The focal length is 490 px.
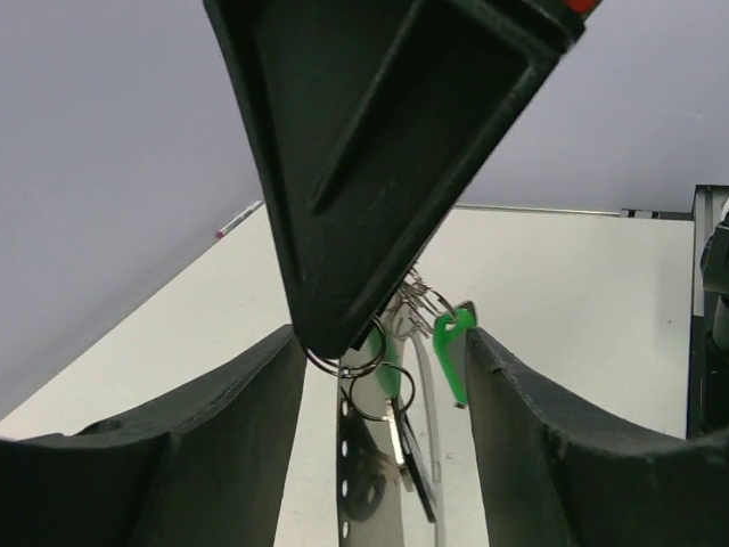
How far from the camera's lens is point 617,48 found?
590 millimetres

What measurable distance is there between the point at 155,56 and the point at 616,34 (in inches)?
25.53

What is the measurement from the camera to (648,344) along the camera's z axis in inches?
17.98

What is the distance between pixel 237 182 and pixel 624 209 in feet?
2.178

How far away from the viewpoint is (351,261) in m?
0.108

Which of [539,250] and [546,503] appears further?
[539,250]

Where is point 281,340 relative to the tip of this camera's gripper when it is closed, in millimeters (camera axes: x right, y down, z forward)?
(-27, -2, -21)

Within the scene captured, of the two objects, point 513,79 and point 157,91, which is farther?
point 157,91

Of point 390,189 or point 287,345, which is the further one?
point 287,345

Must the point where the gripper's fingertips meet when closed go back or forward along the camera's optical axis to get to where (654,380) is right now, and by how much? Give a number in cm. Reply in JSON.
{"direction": "forward", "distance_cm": 27.5}

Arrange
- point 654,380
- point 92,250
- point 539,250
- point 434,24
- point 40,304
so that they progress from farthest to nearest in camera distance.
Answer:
point 92,250
point 40,304
point 539,250
point 654,380
point 434,24

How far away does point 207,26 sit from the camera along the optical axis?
83.4 centimetres

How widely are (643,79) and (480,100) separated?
0.643 m

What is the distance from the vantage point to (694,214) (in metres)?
0.613

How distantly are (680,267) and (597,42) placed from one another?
29.7cm

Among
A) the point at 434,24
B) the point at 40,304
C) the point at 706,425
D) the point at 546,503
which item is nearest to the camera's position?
the point at 546,503

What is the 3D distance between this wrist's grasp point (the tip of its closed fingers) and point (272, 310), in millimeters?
524

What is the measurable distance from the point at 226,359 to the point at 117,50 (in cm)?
46.7

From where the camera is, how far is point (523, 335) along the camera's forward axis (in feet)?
1.670

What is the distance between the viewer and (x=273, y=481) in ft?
0.373

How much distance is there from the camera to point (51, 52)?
645 mm

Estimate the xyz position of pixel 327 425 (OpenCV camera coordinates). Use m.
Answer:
(-0.035, 0.147, 0.478)

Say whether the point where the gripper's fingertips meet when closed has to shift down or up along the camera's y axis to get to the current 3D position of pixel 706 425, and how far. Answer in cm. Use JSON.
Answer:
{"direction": "down", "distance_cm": 10.3}

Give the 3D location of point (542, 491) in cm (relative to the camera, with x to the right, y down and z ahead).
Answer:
(2.4, 2.9, 6.4)

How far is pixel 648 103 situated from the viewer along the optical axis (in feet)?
1.989

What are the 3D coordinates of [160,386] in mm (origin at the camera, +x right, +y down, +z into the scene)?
(-236, 132, 587)

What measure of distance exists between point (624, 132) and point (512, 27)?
672mm
